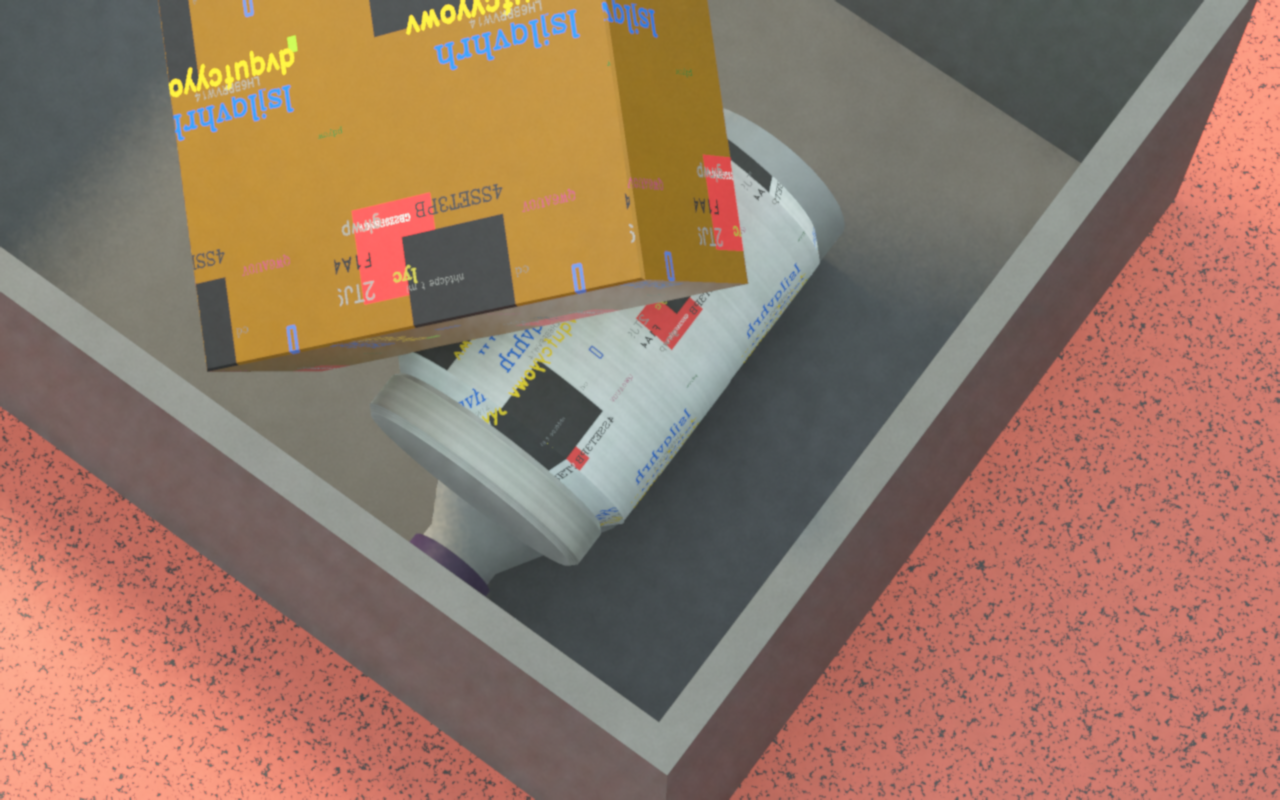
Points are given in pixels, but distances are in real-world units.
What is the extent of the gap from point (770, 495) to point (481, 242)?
235 mm

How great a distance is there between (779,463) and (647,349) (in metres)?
0.155

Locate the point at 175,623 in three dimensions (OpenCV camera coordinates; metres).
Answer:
(-0.153, 0.074, 1.061)

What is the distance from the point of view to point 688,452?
107.8cm

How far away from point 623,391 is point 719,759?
0.114 meters

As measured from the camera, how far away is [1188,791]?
1.044 meters

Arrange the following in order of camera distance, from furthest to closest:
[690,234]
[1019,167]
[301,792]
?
1. [1019,167]
2. [301,792]
3. [690,234]

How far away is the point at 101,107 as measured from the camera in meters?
1.119

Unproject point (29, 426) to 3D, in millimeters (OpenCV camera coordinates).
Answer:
(-205, 9, 1081)

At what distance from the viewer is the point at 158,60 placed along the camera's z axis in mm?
1125

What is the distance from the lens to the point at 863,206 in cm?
110.8

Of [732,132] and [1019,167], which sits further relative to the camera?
[1019,167]

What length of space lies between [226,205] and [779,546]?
248 millimetres

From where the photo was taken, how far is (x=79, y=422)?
3.319ft

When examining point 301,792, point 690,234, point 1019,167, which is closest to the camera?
point 690,234

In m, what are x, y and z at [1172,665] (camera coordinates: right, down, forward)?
(0.175, 0.087, 1.058)

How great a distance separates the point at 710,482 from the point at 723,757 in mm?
140

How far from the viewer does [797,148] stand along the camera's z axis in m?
1.115

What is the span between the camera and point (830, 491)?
3.524 ft

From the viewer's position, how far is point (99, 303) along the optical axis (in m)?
1.095

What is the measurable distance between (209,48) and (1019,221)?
0.319m
